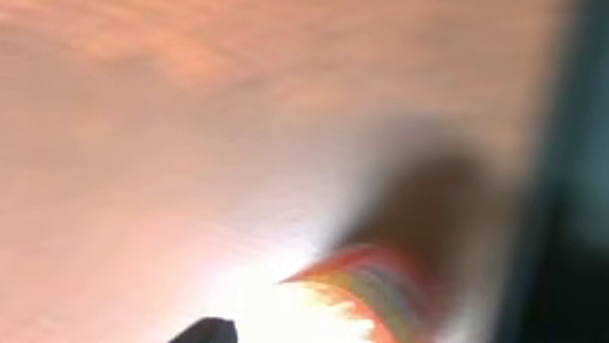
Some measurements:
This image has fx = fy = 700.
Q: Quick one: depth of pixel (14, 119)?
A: approximately 39.8cm
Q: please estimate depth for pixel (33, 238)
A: approximately 39.8cm
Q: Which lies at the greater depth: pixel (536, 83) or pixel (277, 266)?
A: pixel (277, 266)
